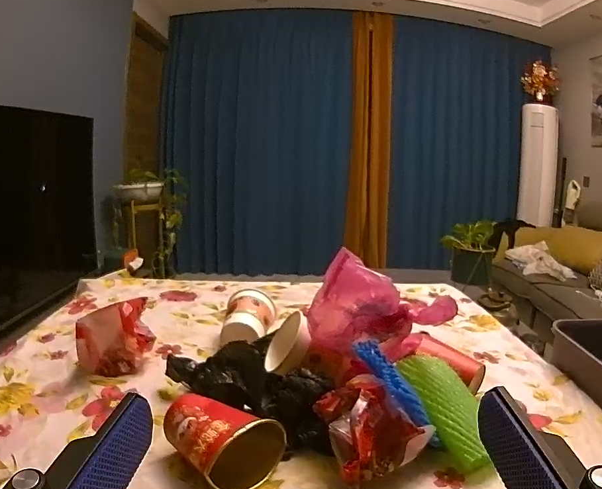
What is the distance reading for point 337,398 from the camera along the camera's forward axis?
0.316 meters

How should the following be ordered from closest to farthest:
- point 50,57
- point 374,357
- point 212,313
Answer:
point 374,357
point 212,313
point 50,57

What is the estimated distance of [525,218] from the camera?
3214 millimetres

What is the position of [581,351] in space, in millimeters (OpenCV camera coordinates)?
(340, 122, 392)

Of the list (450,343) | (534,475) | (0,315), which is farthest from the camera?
(0,315)

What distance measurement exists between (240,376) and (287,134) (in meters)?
3.171

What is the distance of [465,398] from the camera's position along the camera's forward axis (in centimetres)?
32.7

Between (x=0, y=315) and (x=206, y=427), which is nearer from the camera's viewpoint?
(x=206, y=427)

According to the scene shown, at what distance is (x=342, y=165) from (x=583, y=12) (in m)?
2.491

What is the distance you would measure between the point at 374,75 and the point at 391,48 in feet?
1.027

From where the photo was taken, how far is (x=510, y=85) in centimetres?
321.1

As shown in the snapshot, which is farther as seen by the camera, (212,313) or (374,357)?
(212,313)

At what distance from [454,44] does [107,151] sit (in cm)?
300.6

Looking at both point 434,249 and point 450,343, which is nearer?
point 450,343

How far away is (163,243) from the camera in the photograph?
247.0cm

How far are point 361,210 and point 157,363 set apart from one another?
3.080 meters

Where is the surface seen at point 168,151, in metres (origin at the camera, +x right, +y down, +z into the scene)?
(-1.158, -0.828, 3.358)

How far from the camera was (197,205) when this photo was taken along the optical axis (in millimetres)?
3430

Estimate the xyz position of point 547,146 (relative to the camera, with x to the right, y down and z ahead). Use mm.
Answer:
(2127, -910, 2988)

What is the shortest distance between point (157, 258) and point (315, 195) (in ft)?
4.949

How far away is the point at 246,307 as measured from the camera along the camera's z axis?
52.3 centimetres

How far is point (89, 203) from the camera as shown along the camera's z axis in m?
1.870

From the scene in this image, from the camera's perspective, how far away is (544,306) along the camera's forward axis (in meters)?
1.957
